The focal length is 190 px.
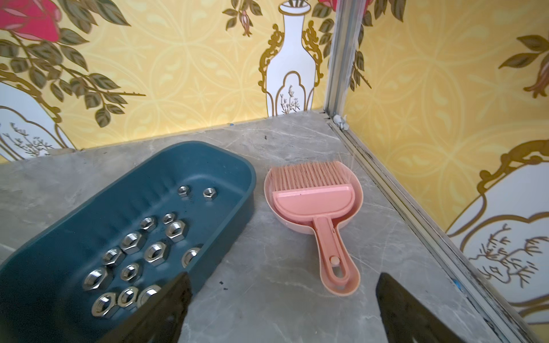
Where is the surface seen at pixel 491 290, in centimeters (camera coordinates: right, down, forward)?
(26.9, 13.9, 24.3)

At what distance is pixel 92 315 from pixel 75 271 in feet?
0.188

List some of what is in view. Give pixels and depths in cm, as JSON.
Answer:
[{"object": "storage box", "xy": [190, 166], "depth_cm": 32.6}, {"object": "pink brush", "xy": [309, 178], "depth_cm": 32.1}, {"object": "pink scoop", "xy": [312, 208], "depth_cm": 27.5}]

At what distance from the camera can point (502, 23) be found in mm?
200

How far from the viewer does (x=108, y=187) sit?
246mm

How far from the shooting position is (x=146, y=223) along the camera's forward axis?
0.283 meters

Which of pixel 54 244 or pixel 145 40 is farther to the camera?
pixel 145 40

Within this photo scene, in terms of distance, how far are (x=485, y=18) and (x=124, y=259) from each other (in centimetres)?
50.5

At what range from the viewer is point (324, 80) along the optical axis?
1.627 feet

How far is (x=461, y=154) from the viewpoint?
26.1cm

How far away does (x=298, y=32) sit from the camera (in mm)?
411

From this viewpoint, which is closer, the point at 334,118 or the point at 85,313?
the point at 85,313

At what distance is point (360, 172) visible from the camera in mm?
357

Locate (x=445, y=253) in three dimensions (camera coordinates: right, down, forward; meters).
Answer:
(0.230, 0.105, 0.266)

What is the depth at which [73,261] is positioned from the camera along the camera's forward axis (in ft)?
0.744

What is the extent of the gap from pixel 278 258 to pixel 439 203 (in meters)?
0.263

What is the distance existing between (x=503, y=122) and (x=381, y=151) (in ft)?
0.610

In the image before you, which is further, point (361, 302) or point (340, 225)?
point (340, 225)
